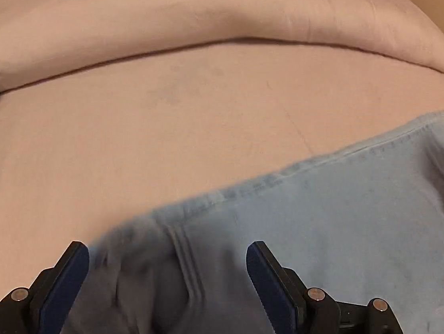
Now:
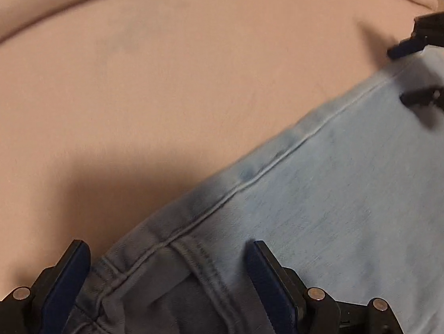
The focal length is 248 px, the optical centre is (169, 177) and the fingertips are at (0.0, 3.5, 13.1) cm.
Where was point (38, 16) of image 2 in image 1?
[107, 60]
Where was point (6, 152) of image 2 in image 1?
[67, 150]
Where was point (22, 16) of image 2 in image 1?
[95, 56]
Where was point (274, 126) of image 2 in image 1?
[265, 169]
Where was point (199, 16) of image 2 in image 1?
[229, 81]
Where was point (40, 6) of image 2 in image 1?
[110, 51]
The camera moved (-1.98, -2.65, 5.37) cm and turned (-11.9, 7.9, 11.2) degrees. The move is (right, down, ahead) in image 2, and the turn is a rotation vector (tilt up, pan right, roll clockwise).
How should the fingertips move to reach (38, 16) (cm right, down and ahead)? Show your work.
Match in image 1: (107, 60)
Lens distortion: too large to triangulate
Depth ≈ 16.6 cm
Right of the camera ≈ -11.9 cm
Down from the camera ≈ -14.5 cm
From the fingertips = (right, down, depth) - fingertips = (-11.9, -14.5, 16.6) - (0.0, 3.5, 13.1) = (-11.9, -18.0, 3.5) cm
Between the fingers? no
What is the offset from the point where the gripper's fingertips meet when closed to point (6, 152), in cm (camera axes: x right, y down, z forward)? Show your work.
Match in image 1: (67, 150)
Lens distortion: too large to triangulate
Depth ≈ 13.9 cm
Right of the camera ≈ -10.9 cm
Down from the camera ≈ -1.7 cm
From the fingertips = (right, down, depth) - fingertips = (-10.9, -1.7, 13.9) - (0.0, 3.5, 13.1) = (-10.9, -5.2, 0.8) cm
Between the fingers? no
